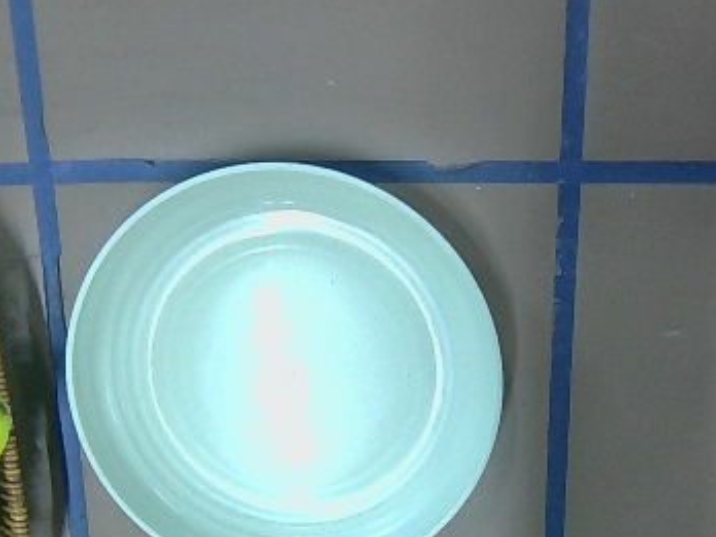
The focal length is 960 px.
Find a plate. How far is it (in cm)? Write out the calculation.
Position in the image: (280, 369)
Edge pixels: (66, 375), (503, 375)
Size in the image = 503 - 66 = 437 px
Actual size ≈ 19.6 cm
Depth = focal length · actual size / size in the image = 960 · 19.6 / 437 = 43.1 cm
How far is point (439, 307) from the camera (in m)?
0.43
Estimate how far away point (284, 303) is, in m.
0.44
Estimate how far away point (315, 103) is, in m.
0.42
